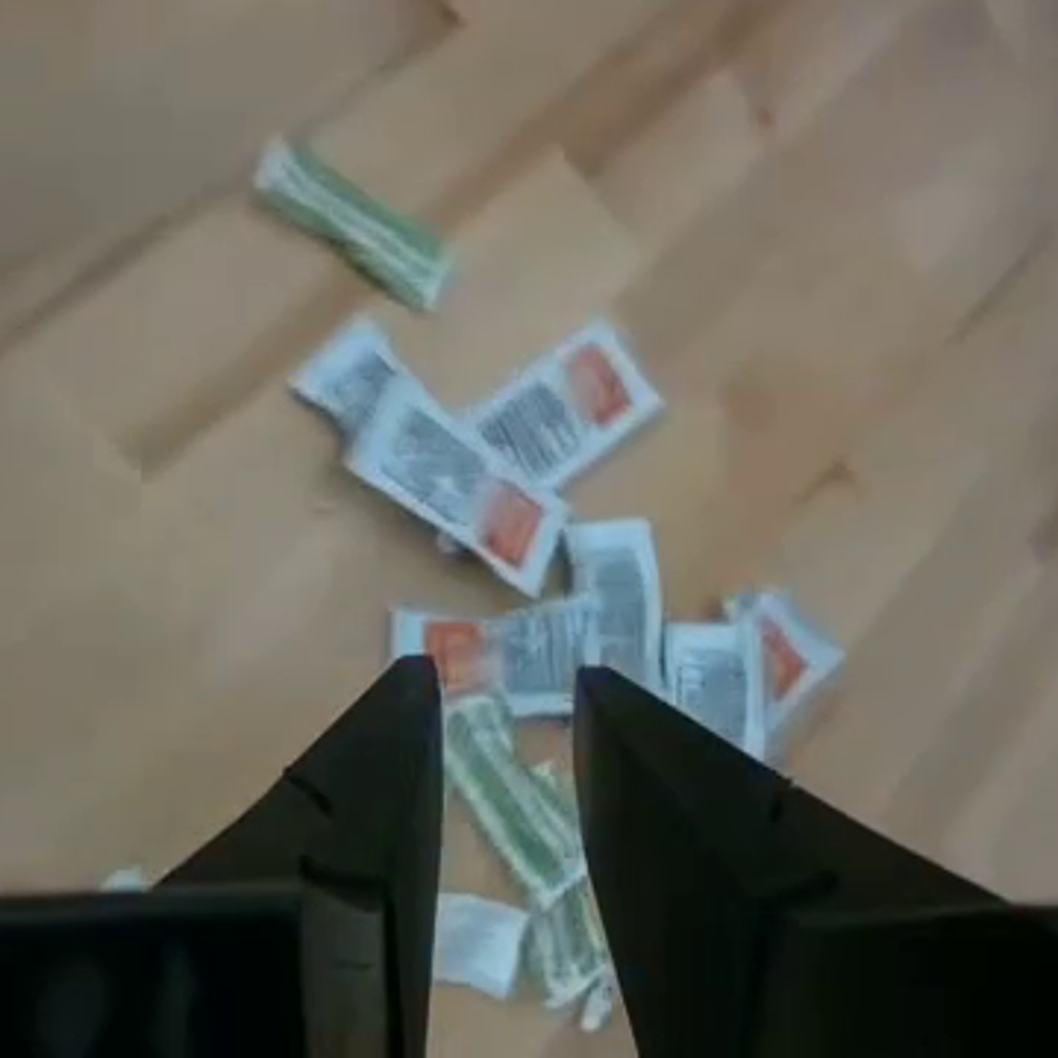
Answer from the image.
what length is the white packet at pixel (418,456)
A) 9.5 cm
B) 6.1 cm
B)

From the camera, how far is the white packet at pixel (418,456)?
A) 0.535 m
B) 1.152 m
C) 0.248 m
C)

